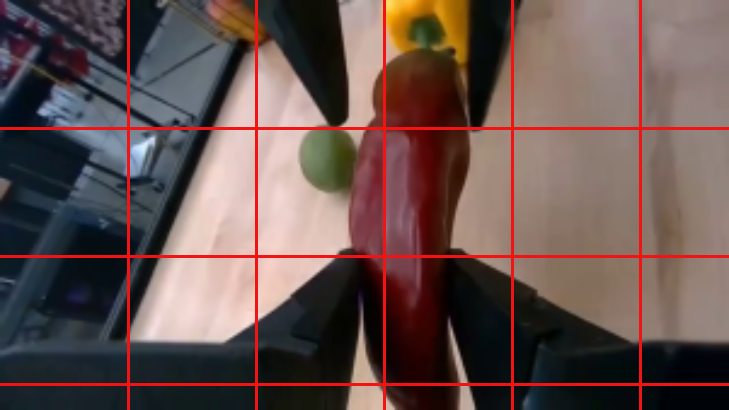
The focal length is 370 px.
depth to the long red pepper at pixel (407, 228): 9 centimeters
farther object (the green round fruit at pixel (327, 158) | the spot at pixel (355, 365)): the green round fruit at pixel (327, 158)
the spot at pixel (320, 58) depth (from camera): 14 centimeters
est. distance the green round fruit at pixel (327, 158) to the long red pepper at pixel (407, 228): 19 centimeters
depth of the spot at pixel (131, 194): 289 centimeters
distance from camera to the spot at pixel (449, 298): 10 centimeters
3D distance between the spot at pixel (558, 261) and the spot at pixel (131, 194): 334 centimeters
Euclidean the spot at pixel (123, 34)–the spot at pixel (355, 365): 586 centimeters
